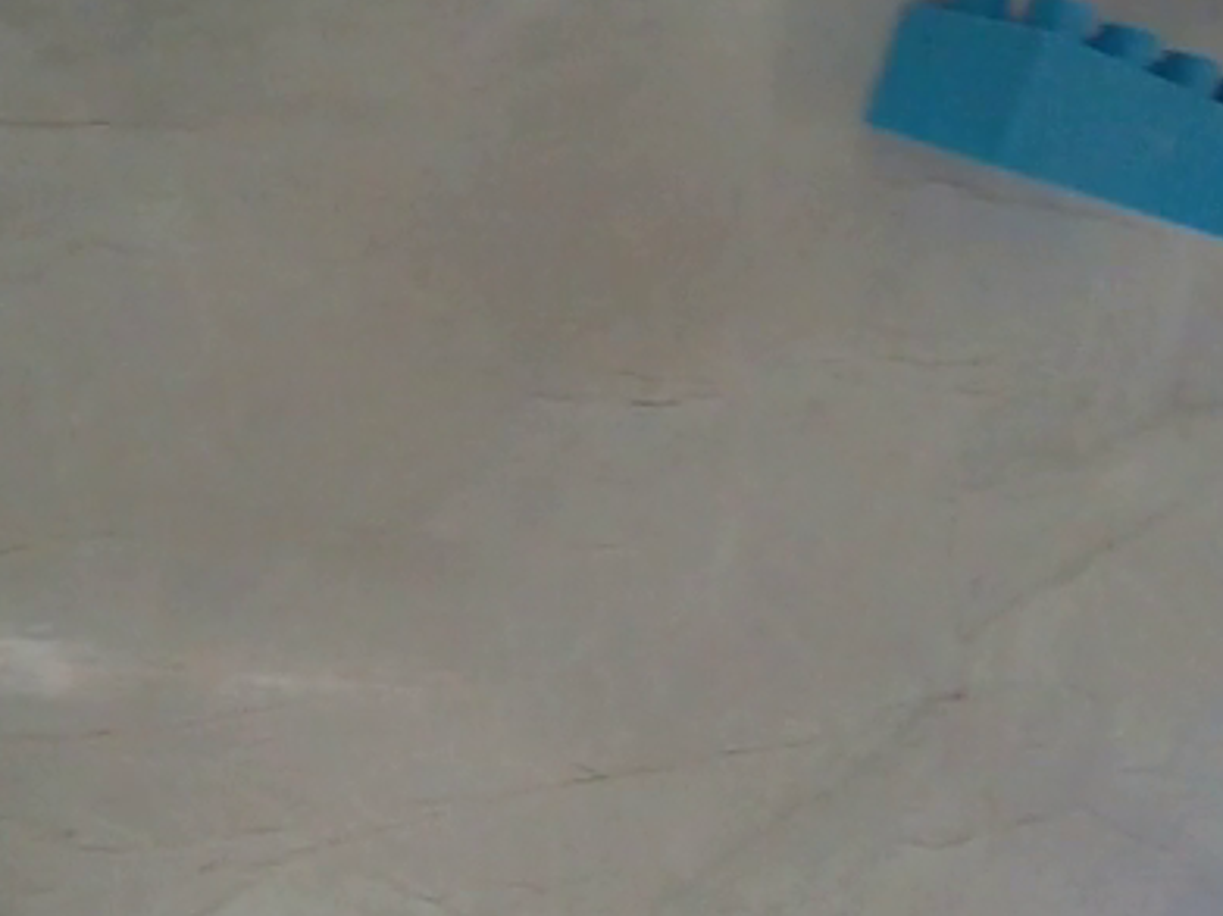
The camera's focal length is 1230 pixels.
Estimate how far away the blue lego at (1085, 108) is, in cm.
18.2
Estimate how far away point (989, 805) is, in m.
0.320
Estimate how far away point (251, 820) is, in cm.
21.1
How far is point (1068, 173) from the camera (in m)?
0.181
